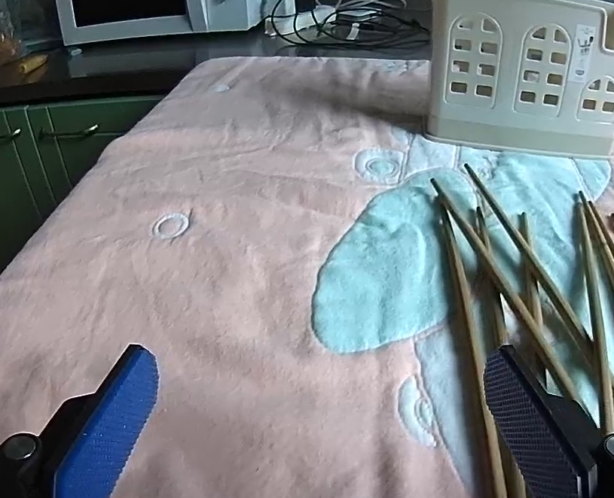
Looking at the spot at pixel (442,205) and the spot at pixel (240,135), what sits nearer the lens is the spot at pixel (442,205).
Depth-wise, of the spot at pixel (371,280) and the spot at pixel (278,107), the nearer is the spot at pixel (371,280).
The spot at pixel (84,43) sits 0.832 metres from the camera.
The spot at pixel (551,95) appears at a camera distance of 0.347 metres.
